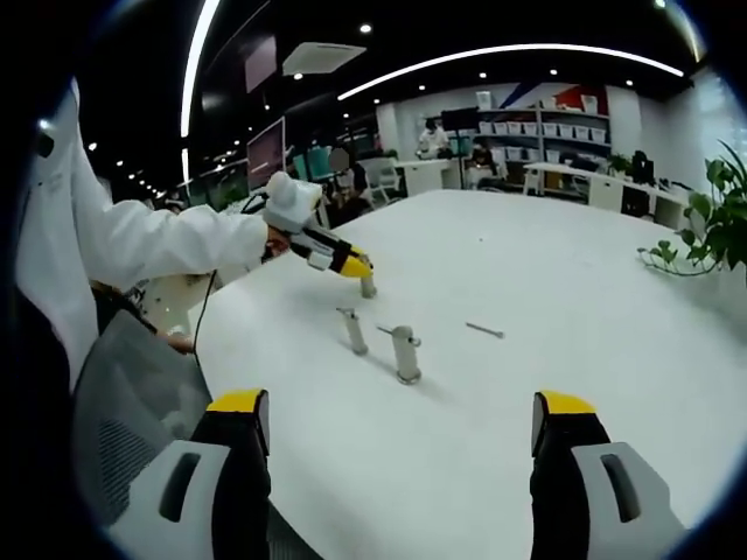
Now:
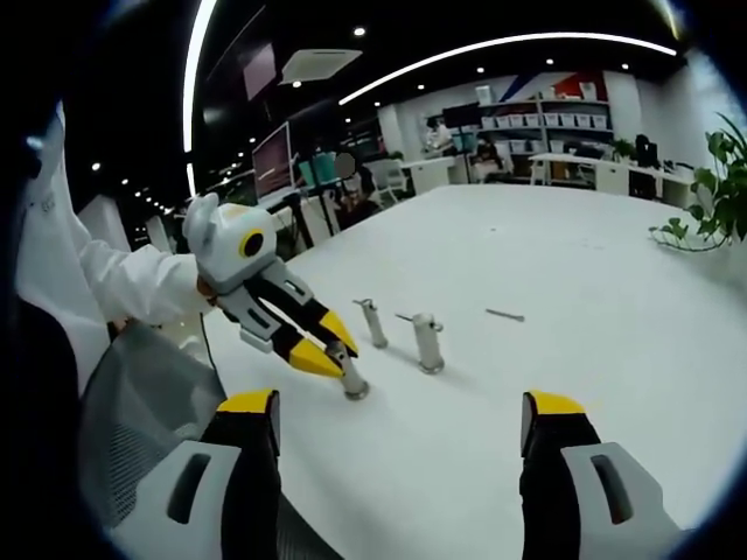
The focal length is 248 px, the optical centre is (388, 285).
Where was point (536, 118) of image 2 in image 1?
[534, 127]
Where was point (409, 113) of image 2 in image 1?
[407, 113]
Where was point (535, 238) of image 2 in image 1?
[522, 252]
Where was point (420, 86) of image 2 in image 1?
[421, 87]
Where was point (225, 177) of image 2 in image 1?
[219, 164]
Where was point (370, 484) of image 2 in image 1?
[346, 488]
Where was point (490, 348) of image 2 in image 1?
[468, 362]
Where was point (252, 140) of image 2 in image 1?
[249, 129]
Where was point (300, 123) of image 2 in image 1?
[298, 116]
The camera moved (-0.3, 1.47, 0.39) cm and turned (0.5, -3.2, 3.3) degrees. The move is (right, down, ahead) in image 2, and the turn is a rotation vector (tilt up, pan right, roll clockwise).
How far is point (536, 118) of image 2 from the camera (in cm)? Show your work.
Same point in image 1: (534, 127)
Lens distortion: too large to triangulate
Depth by eye ≈ 352.1 cm
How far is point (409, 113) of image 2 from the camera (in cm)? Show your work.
Same point in image 1: (407, 113)
Lens distortion: too large to triangulate
Depth by eye ≈ 496.3 cm
